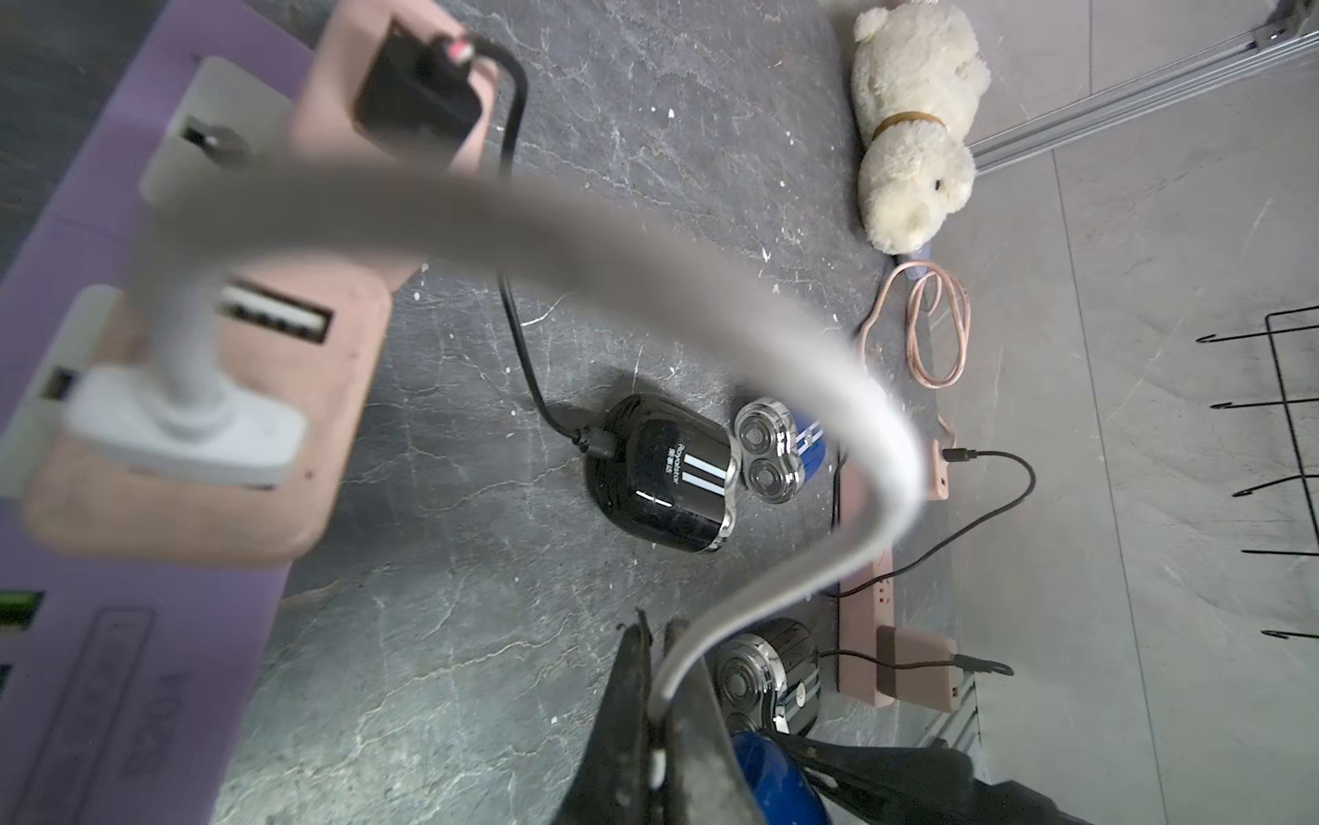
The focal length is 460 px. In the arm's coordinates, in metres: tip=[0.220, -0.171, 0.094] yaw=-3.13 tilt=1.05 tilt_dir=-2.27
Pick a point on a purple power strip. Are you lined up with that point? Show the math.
Purple power strip: at (134, 657)
Where the gripper would land, going straight down: (470, 608)
Offset right in the picture: about -0.073 m
Offset up in the picture: about 0.005 m (as if seen from straight overhead; perspective puts the point's pixel below the landing spot)
Picture right, in the arm's axes = (cos(yaw), sin(yaw)) = (cos(-3.13), sin(-3.13)) = (-1.000, -0.012)
Picture up, in the arm's axes = (-sin(yaw), cos(yaw)) = (0.012, -1.000)
Move = offset right * picture right + offset up * picture up = -0.073 * (-1.000, -0.012) + 0.005 * (0.012, -1.000) = (0.073, -0.004) m
New position = tip + move = (0.220, -0.171) + (0.073, -0.004) = (0.293, -0.175) m
Distance to move = sqrt(0.073^2 + (-0.004)^2) = 0.073 m
Lined up (within 0.02 m)? 0.073 >= 0.02, so no
